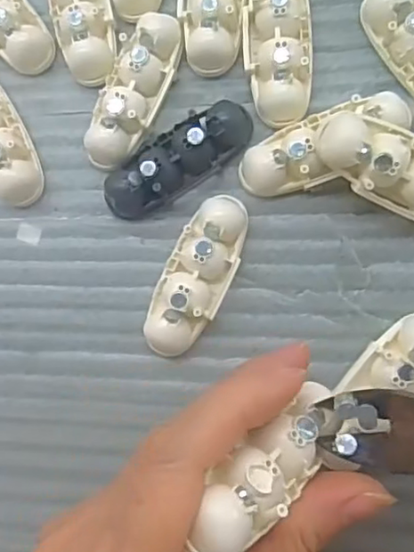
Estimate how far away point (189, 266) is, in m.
0.22
